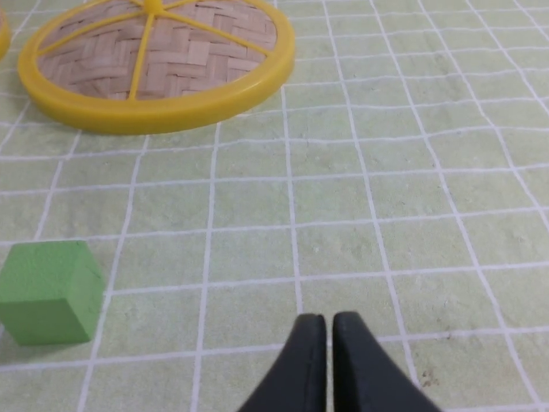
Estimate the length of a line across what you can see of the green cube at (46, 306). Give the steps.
Actual size ~ 4.8 cm
Edge pixels: (45, 242), (48, 344)
Apparent size = sqrt((48 - 45)**2 + (344 - 242)**2) = 102 px
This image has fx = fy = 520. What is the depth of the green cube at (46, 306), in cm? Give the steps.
Distance = focal length * actual size / apparent size = 520 * 4.8 / 102 = 24.5 cm
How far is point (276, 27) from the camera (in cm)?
45.2
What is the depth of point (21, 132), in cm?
37.4
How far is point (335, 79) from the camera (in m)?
0.423
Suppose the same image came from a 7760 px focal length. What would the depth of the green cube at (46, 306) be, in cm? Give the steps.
Distance = focal length * actual size / apparent size = 7760 * 4.8 / 102 = 365.2 cm
